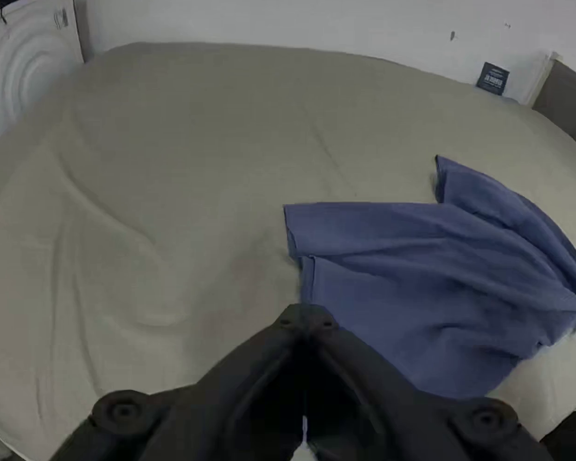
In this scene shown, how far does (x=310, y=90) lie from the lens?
541 mm

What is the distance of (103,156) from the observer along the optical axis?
0.356 metres

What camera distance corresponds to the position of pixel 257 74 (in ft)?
1.910

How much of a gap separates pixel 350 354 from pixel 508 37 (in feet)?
4.680

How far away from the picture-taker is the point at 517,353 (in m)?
0.210

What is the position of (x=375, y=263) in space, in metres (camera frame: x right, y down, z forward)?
(0.096, 0.038, 0.279)

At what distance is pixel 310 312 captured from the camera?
4.17 inches

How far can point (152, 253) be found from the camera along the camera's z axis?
274mm

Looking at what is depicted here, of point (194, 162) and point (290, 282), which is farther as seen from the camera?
point (194, 162)

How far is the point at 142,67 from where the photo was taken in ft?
1.959

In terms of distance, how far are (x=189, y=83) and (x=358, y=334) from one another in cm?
61.3

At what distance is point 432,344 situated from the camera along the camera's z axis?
232 millimetres

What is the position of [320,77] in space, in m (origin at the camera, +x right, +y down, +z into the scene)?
(0.080, -0.402, 0.608)

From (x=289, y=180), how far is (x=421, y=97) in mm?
539

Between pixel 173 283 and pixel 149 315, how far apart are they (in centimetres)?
4.3

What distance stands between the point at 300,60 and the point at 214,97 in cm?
36.4

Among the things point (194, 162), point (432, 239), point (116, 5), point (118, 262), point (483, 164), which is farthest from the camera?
point (116, 5)

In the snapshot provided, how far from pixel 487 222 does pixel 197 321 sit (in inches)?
15.69

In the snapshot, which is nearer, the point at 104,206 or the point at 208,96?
the point at 104,206

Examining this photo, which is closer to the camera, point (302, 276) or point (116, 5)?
point (302, 276)

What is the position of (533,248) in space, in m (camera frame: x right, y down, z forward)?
(0.368, 0.042, 0.283)

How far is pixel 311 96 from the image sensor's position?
52.6cm

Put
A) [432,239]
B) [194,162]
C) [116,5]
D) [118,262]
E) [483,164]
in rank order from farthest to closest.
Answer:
[116,5] → [483,164] → [194,162] → [432,239] → [118,262]
